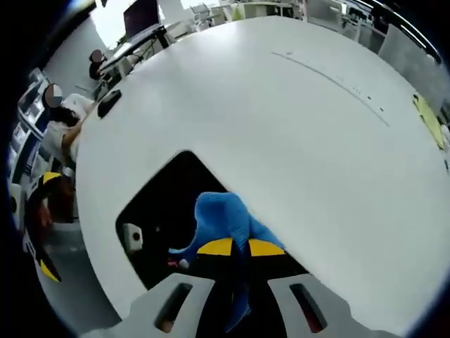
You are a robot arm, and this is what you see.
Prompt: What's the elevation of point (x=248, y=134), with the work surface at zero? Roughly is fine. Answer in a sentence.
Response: Measured up from the work surface, point (x=248, y=134) is at 0 centimetres.

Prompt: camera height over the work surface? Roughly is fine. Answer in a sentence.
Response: The lens's height over the work surface is 15 centimetres.

